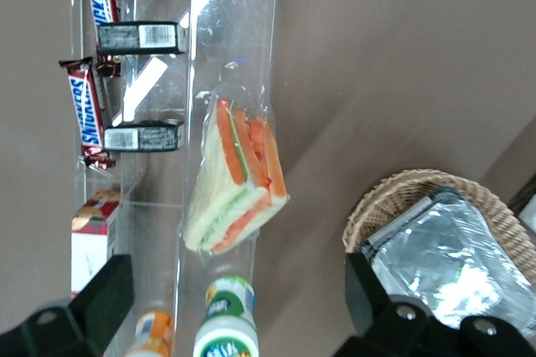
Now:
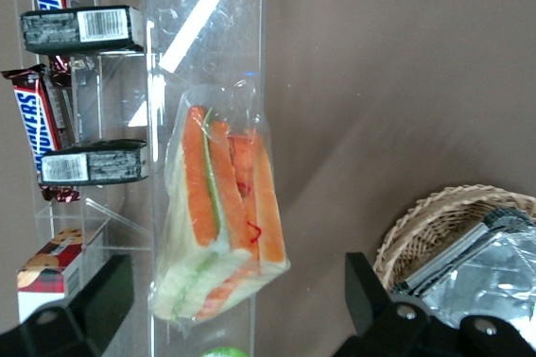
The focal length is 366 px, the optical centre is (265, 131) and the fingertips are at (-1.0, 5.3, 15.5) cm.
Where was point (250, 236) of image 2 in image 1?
[265, 182]
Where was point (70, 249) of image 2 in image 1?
[108, 204]
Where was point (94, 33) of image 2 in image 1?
[150, 41]
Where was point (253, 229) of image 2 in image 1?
[266, 179]
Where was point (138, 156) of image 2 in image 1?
[176, 132]
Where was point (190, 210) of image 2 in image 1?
[227, 165]
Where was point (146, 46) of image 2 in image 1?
[187, 52]
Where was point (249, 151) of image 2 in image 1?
[261, 132]
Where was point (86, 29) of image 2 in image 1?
[145, 38]
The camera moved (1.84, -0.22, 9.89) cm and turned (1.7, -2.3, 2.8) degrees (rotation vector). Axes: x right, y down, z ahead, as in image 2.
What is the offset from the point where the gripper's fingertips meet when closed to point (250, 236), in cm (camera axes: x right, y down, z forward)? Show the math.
Match in image 1: (265, 182)
Lens distortion: small
With the camera's turn undone = (265, 182) rotated by (-1.7, 2.3, -2.8) degrees = (283, 193)
Parallax in y = 193 − 236 = -43 px
Pixels from centre = 193 − 131 = 62 px
Depth = (focal length × move down − pixels from centre × move ahead) / parallax = (366 × (-0.22) − 62 × 9.89) / (-43) = (-80.52 − 613.18) / (-43) = -693.7 / (-43) = 16.1 cm
Right of the camera = (x − centre x) × depth / focal length = (250 − 265) × 16.1 / 366 = -0.7 cm
Down from the camera = (y − centre y) × depth / focal length = (236 − 131) × 16.1 / 366 = 4.6 cm
From the fingertips = (right, down, depth) − fingertips = (-0.7, 4.6, 16.1) − (-1.0, 5.3, 15.5) = (0.3, -0.7, 0.6) cm
Between the fingers? maybe
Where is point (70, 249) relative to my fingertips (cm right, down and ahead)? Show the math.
Match in image 1: (108, 204)
Lens distortion: small
With the camera's turn undone = (108, 204) rotated by (-1.7, 2.3, -2.8) degrees = (128, 221)
Parallax in x = 128 − 70 = 58 px
Pixels from centre = 128 − 265 = -137 px
Depth = (focal length × move right − pixels from centre × move ahead) / parallax = (366 × 1.84 − (-137) × 9.89) / 58 = (673.44 − (-1354.93)) / 58 = 2028.37 / 58 = 35.0 cm
Right of the camera ≈ -18.8 cm
Down from the camera ≈ 11.5 cm
From the fingertips = (right, down, depth) − fingertips = (-18.8, 11.5, 35.0) − (-1.0, 5.3, 15.5) = (-17.8, 6.2, 19.5) cm
Between the fingers? no
